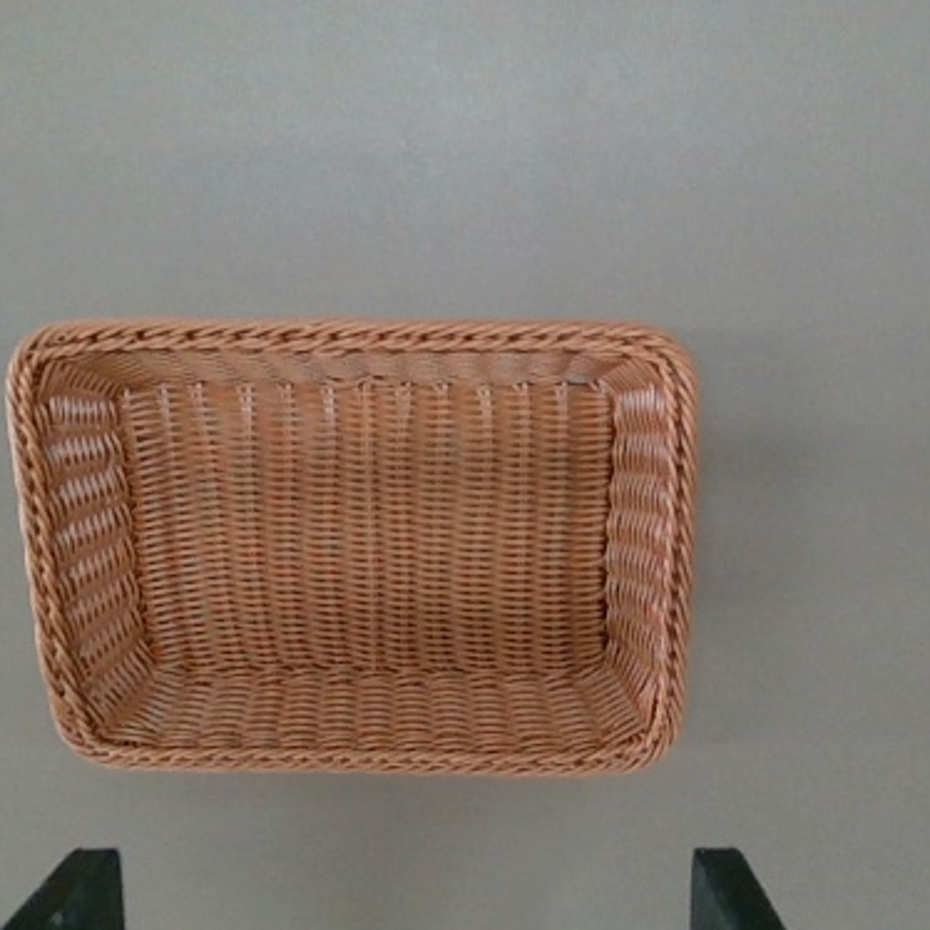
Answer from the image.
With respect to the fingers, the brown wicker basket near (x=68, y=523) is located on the left.
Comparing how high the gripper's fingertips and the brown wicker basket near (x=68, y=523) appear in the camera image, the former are lower.
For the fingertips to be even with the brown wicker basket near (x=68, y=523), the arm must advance 0.344 m.
